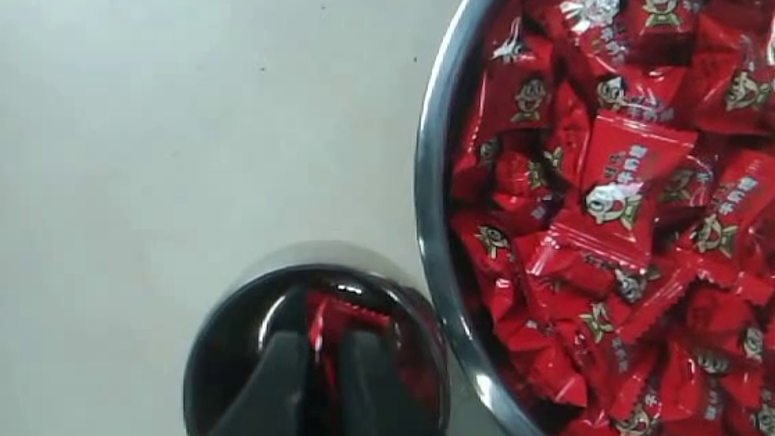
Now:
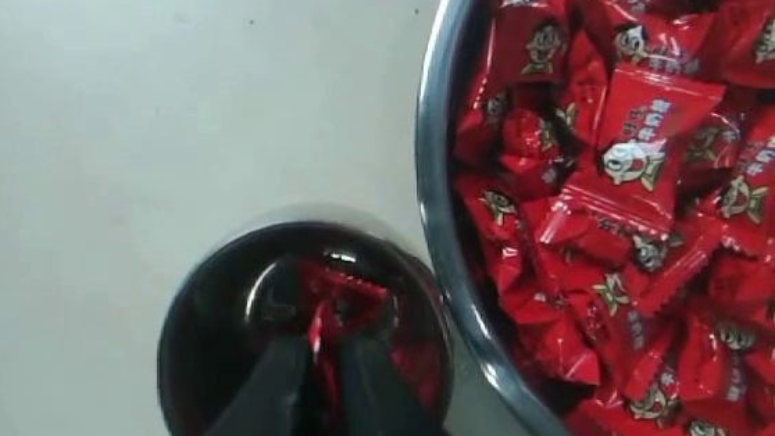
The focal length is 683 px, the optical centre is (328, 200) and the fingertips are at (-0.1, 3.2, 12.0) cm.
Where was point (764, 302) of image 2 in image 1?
[736, 331]
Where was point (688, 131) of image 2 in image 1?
[663, 174]
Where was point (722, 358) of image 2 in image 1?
[700, 381]
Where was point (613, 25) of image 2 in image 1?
[595, 75]
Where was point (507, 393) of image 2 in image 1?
[500, 414]
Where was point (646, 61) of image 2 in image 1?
[625, 109]
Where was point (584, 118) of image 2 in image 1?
[569, 161]
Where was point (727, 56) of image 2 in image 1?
[699, 105]
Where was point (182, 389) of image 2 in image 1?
[207, 415]
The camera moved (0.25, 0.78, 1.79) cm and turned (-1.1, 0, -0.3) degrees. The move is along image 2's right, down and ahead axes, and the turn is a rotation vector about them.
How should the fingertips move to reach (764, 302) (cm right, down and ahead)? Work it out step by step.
Same point in image 1: (736, 331)
Lens distortion: small
With the camera's turn undone = (736, 331) rotated by (1.1, 0, 0.3) degrees = (734, 320)
Parallax in x = 734 - 764 = -30 px
Pixels from centre = 734 - 328 = 406 px
Depth = (focal length * move right - pixels from centre * move ahead) / parallax = (683 * 0.25 - 406 * 1.79) / (-30) = (170.75 - 726.74) / (-30) = -555.99 / (-30) = 18.5 cm
Right of the camera = (x - centre x) * depth / focal length = (764 - 328) * 18.5 / 683 = 11.8 cm
Down from the camera = (y - centre y) * depth / focal length = (302 - 200) * 18.5 / 683 = 2.8 cm
From the fingertips = (right, down, depth) - fingertips = (11.8, 2.8, 18.5) - (-0.1, 3.2, 12.0) = (11.9, -0.4, 6.5) cm
Would closing now pinch that exact spot? no
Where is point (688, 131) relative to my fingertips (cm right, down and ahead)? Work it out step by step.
Same point in image 1: (663, 174)
Lens distortion: small
With the camera's turn undone = (663, 174) rotated by (1.1, 0, 0.3) degrees = (663, 163)
Parallax in y = 163 - 131 = 32 px
Pixels from centre = 163 - 200 = -37 px
Depth = (focal length * move down - pixels from centre * move ahead) / parallax = (683 * 0.78 - (-37) * 1.79) / 32 = (532.74 - (-66.23)) / 32 = 598.97 / 32 = 18.7 cm
Right of the camera: about 9.7 cm
Down from the camera: about -1.9 cm
From the fingertips = (right, down, depth) - fingertips = (9.7, -1.9, 18.7) - (-0.1, 3.2, 12.0) = (9.8, -5.1, 6.7) cm
Would closing now pinch that exact spot? no
